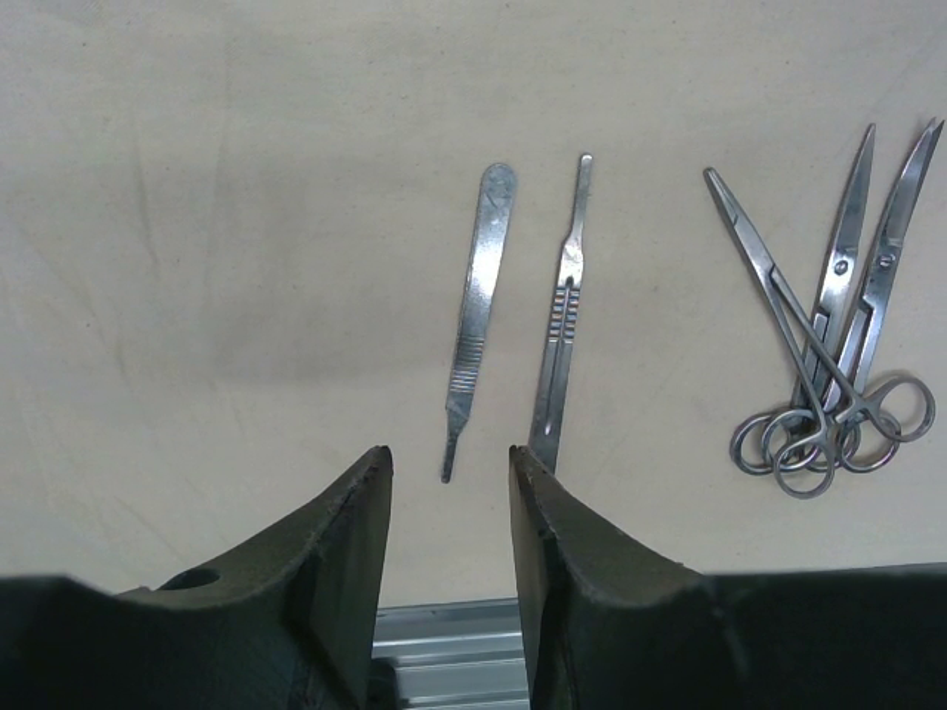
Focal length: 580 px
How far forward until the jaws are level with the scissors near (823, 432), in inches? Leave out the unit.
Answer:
1.9
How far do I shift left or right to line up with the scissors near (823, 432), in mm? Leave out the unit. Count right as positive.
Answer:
+143
